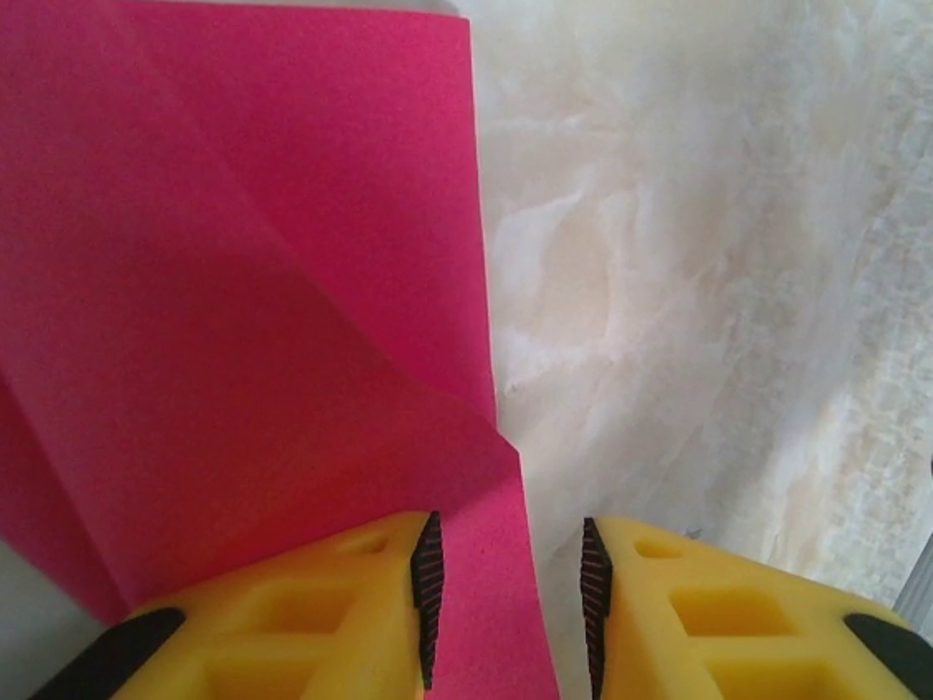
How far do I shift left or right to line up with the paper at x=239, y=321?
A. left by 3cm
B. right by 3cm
A. left by 3cm
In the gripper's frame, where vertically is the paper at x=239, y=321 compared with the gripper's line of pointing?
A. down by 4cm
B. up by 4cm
B. up by 4cm
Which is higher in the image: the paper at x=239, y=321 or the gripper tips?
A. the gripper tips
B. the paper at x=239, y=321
B. the paper at x=239, y=321
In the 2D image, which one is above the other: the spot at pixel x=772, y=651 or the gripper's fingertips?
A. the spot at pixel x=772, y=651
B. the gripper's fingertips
B. the gripper's fingertips
